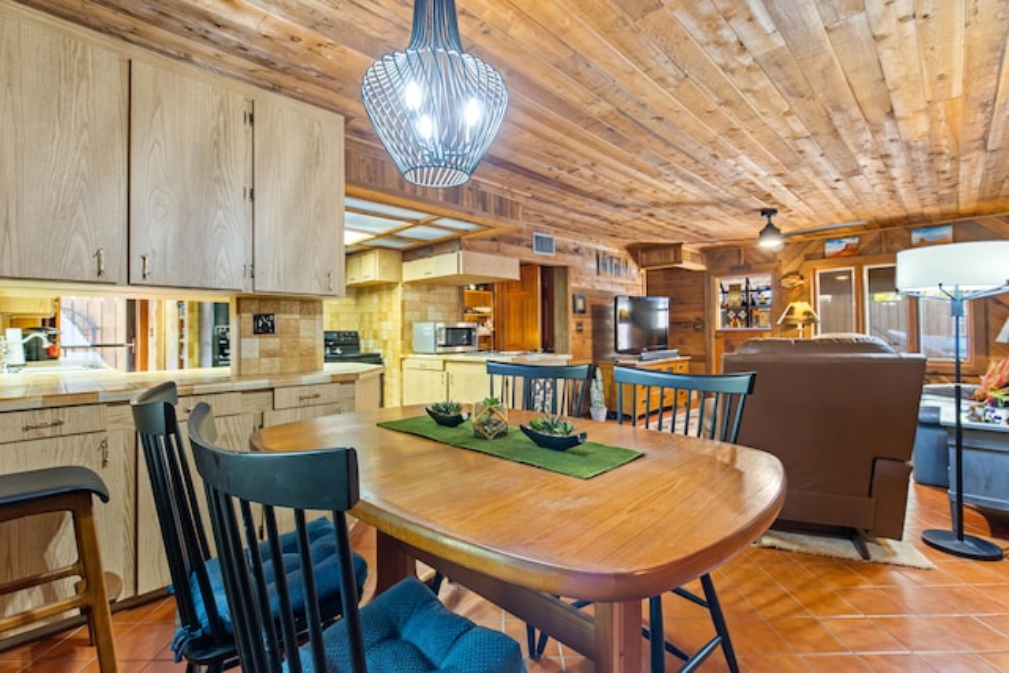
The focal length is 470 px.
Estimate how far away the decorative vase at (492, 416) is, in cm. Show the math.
Endpoints: (490, 397), (490, 440)
Real size ≈ 13.8 cm
Apparent size = 440 − 397 = 43 px
Depth = focal length × real size ÷ apparent size = 470 × 13.8 ÷ 43 = 150.8 cm
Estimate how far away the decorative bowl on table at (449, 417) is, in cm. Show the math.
Endpoints: (425, 412), (468, 419)
Real size ≈ 15.5 cm
Apparent size = √((468 − 425)² + (419 − 412)²) = 44 px
Depth = focal length × real size ÷ apparent size = 470 × 15.5 ÷ 44 = 165.6 cm
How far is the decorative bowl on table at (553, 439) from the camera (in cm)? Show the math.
Endpoints: (520, 429), (586, 437)
Real size ≈ 19.1 cm
Apparent size = √((586 − 520)² + (437 − 429)²) = 66 px
Depth = focal length × real size ÷ apparent size = 470 × 19.1 ÷ 66 = 136.0 cm
